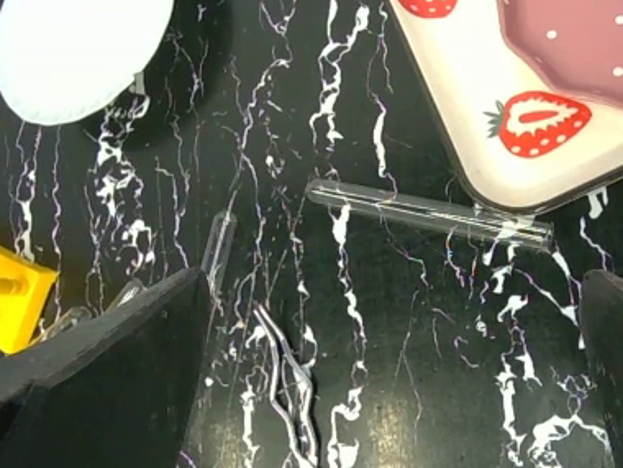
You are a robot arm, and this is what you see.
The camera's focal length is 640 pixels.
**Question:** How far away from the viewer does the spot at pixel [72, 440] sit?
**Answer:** Approximately 94 millimetres

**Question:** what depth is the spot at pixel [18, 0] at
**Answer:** Approximately 633 millimetres

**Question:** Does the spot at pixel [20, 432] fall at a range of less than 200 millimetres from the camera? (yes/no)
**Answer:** Yes

